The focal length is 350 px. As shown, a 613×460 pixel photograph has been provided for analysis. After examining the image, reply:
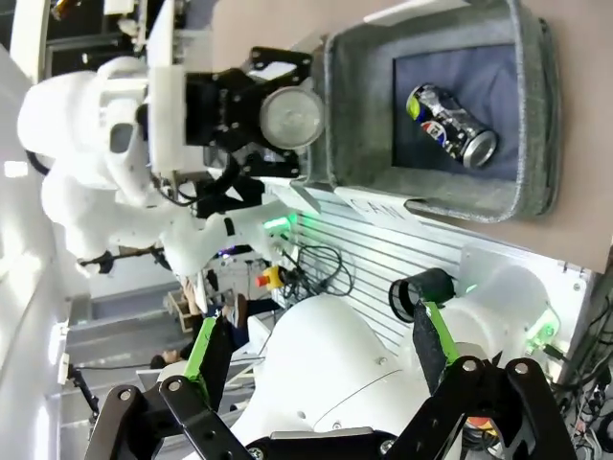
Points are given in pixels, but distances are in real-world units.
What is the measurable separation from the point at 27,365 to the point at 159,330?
1.98 meters

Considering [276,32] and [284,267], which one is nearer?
[276,32]

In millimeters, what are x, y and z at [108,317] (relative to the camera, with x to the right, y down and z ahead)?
(-2881, 1155, 4286)

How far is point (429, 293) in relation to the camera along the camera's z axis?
582 mm

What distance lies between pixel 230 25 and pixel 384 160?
738mm

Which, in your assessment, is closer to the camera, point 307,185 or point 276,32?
point 307,185

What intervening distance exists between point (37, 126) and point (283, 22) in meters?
0.58

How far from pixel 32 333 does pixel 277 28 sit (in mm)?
3727

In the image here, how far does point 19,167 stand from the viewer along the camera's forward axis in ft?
9.71

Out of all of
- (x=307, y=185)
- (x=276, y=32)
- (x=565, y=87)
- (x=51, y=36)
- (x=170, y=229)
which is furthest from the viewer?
(x=51, y=36)

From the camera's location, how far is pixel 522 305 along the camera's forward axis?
432 millimetres

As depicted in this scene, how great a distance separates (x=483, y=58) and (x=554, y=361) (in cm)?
44.8

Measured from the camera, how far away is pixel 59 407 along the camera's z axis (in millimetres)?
2464

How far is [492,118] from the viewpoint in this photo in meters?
0.35

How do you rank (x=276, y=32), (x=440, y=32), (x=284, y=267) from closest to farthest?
(x=440, y=32)
(x=276, y=32)
(x=284, y=267)

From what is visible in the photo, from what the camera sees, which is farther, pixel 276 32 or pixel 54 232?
pixel 54 232

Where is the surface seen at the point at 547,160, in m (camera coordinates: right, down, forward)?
(0.232, -0.074, 0.280)

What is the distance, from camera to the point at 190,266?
99.6cm

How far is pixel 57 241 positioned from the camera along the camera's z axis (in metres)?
4.20

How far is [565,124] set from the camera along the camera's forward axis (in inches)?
10.87

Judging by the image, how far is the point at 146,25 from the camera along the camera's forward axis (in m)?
3.33

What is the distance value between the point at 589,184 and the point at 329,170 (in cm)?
33.3

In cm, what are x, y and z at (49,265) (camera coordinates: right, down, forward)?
(-368.2, 41.3, 390.6)
